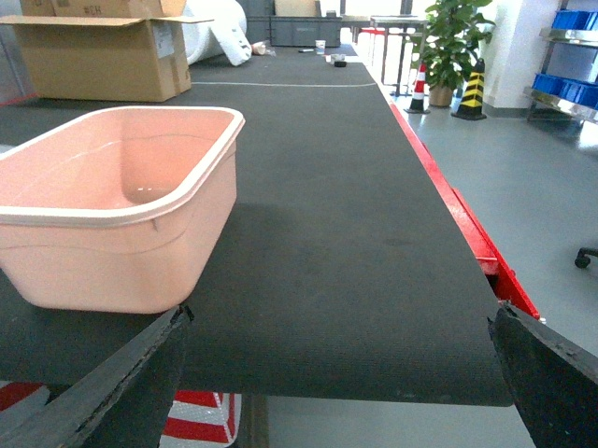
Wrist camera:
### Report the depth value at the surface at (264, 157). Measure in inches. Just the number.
32.7

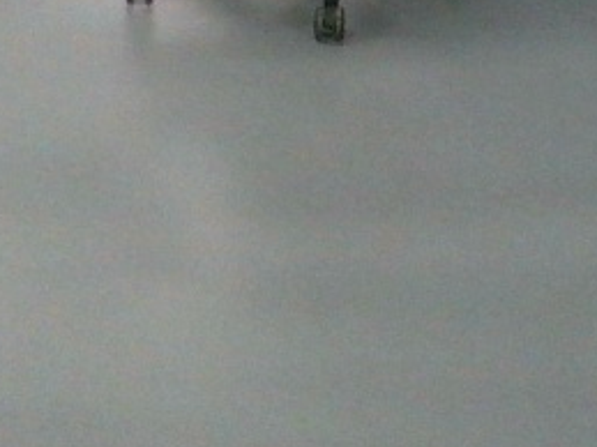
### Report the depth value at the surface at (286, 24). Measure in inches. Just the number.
61.5

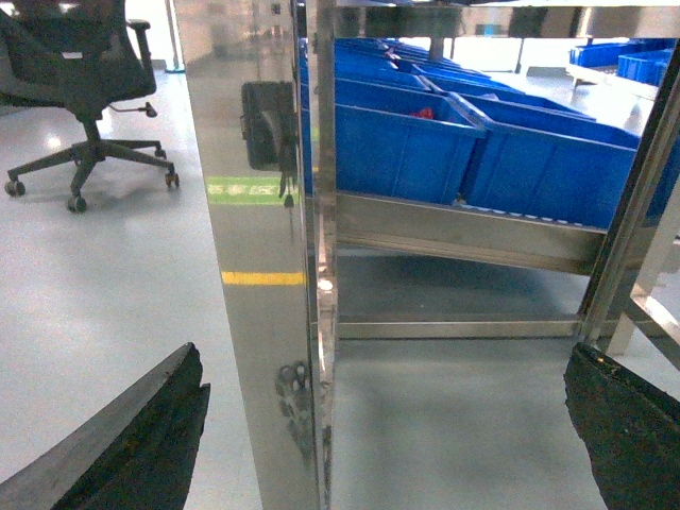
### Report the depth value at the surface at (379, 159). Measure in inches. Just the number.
33.0

